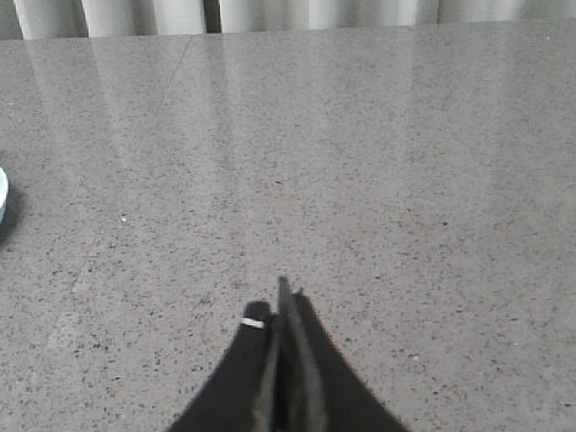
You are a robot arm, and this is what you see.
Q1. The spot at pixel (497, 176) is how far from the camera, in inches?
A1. ~17.8 inches.

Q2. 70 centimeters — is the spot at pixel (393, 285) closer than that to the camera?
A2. Yes.

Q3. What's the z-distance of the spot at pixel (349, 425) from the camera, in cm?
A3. ~7.4 centimeters.

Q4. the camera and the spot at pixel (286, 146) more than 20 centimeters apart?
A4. Yes.

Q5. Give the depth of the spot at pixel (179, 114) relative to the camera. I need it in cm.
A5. ~56.2 centimeters.

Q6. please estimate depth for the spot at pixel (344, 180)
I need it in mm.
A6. ~455 millimeters.

